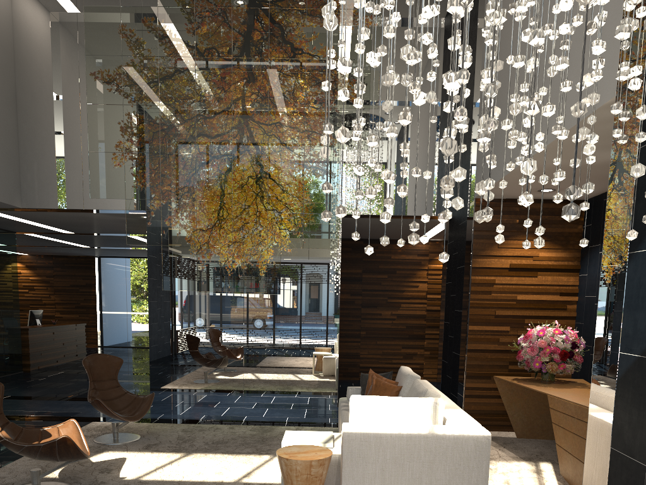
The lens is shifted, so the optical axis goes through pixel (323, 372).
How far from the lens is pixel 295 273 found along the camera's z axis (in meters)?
7.88

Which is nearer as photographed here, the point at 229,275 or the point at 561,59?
the point at 561,59

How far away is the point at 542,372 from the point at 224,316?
4.43m

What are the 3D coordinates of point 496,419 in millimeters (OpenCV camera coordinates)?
(2142, 570, 6705)

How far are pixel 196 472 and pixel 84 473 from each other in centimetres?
97

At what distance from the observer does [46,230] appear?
412 inches

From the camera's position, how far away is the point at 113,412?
557cm

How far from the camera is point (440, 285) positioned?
1076cm

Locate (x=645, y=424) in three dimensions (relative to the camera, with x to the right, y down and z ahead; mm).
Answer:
(1685, 265, 2841)

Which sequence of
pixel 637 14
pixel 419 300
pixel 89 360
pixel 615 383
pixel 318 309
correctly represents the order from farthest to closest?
pixel 419 300 → pixel 318 309 → pixel 89 360 → pixel 615 383 → pixel 637 14

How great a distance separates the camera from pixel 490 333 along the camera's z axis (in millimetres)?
6584

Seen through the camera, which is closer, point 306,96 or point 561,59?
point 561,59

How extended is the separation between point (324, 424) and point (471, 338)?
2120 mm

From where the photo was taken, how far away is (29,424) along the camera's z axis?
6.66 meters

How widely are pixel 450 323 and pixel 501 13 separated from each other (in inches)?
249

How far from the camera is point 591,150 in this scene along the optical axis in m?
2.11

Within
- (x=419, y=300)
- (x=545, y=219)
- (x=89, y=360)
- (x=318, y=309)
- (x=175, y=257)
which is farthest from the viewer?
(x=419, y=300)

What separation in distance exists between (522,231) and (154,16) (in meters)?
5.14

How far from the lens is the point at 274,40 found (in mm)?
6618

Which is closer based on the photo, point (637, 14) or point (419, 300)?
point (637, 14)

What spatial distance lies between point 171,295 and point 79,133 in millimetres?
2581

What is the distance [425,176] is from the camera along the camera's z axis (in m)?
2.33

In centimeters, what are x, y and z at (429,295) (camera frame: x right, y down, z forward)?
(211, -155, 1077)
